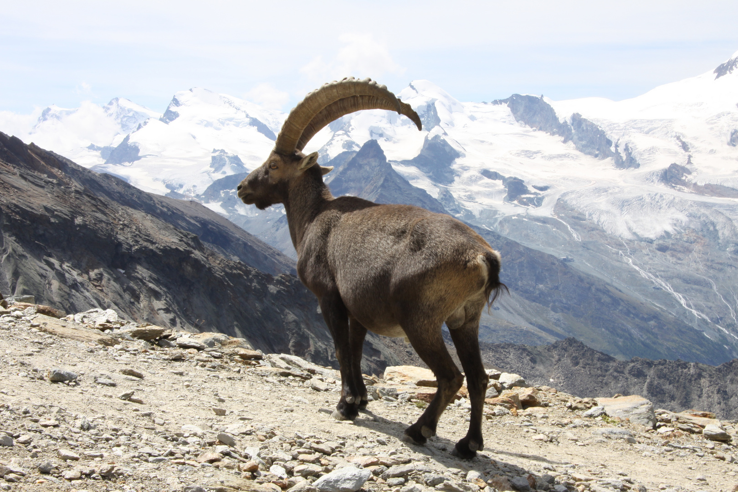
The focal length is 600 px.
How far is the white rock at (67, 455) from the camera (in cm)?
640.6
